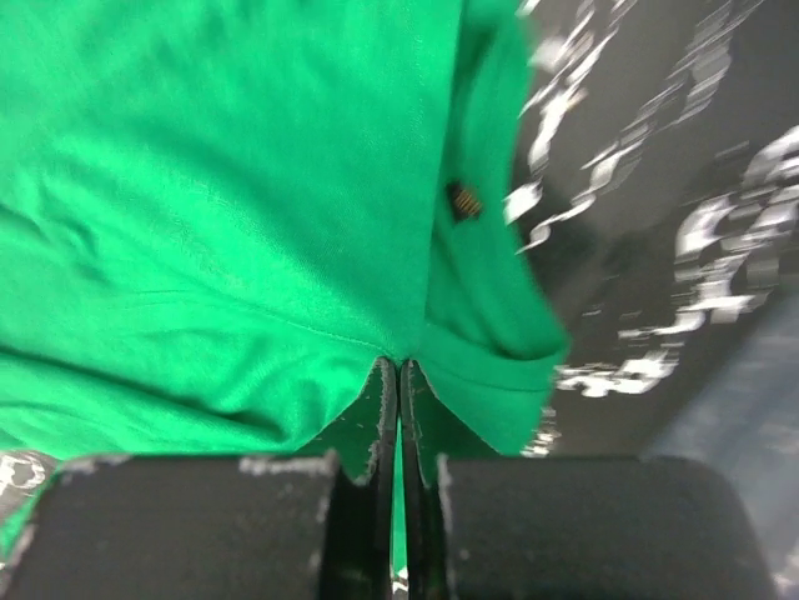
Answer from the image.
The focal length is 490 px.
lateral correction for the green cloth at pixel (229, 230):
Left.
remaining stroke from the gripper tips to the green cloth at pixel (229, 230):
80 mm.
